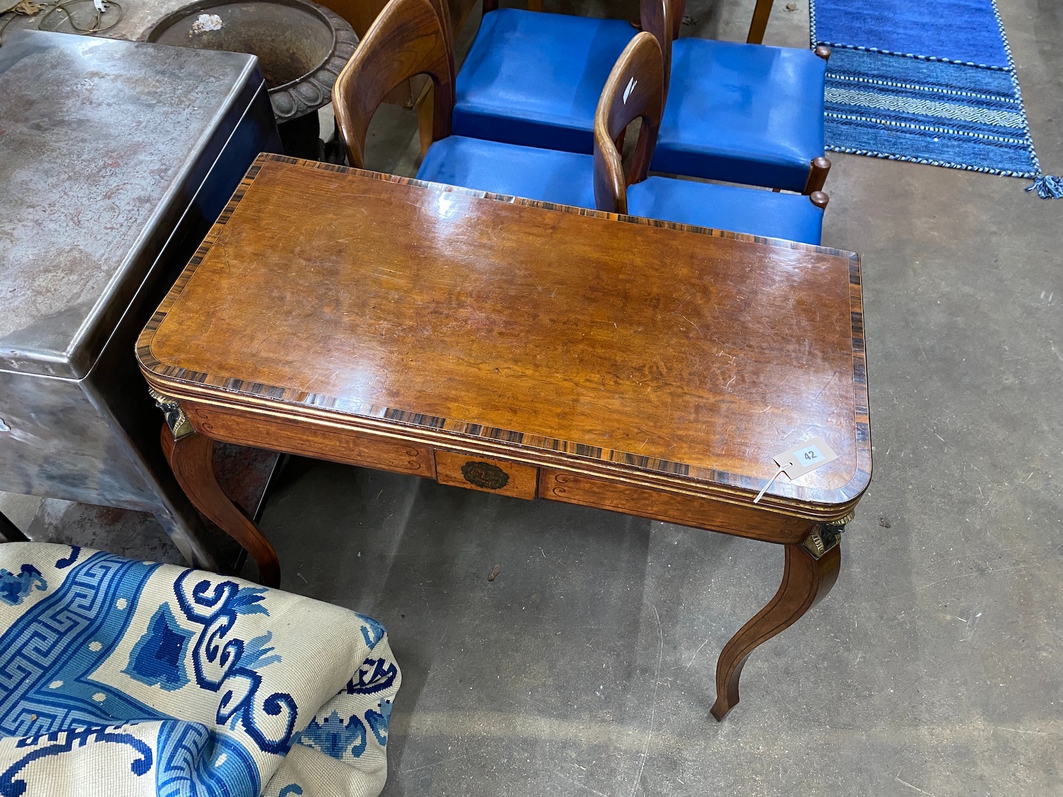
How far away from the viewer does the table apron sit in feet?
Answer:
4.1 ft
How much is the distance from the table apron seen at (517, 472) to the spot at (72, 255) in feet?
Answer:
2.2 ft
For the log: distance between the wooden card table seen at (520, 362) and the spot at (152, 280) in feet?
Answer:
1.8 ft
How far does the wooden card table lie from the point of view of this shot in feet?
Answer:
4.1 ft
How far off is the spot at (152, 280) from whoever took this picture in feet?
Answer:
4.5 ft
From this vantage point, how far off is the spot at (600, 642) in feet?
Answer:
5.7 ft
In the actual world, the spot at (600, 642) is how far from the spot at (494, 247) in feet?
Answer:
2.4 ft
